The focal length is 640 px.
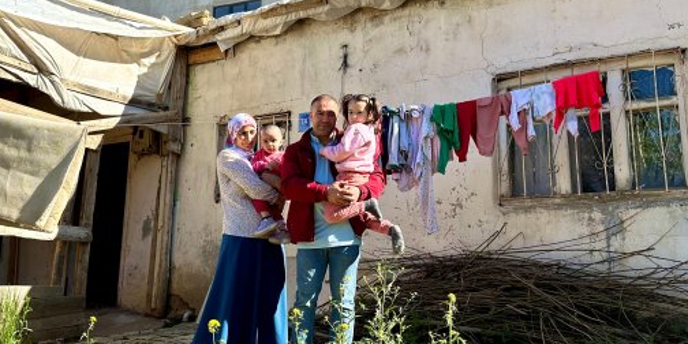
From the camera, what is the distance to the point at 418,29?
261 inches

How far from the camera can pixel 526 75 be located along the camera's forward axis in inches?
238

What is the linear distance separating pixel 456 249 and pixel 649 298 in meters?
1.64

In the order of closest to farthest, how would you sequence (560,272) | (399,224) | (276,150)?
(276,150) < (560,272) < (399,224)

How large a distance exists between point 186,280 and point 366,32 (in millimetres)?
3611

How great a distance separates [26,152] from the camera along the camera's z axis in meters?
5.73

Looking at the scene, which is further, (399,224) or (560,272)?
(399,224)

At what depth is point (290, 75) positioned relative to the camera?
24.3 ft

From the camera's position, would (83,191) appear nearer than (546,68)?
No

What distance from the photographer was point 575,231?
18.4 ft

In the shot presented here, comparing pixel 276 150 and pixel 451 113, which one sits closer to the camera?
pixel 276 150

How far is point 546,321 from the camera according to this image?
4.76 meters

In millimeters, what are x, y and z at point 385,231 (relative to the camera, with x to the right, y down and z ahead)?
(242, 348, 3798)

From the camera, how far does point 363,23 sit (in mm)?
6996

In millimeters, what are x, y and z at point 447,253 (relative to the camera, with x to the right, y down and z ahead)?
(959, 758, 6091)

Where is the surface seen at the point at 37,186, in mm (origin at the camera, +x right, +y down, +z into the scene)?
(-2807, 132, 5718)

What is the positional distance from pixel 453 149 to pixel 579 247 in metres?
1.35

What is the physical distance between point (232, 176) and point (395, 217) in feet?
9.04

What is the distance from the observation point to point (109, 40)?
7.15m

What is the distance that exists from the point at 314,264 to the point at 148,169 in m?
4.99

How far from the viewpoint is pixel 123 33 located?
713 cm

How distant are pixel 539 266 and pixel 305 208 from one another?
2.48 metres

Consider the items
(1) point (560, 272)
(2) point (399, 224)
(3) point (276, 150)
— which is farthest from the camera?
(2) point (399, 224)
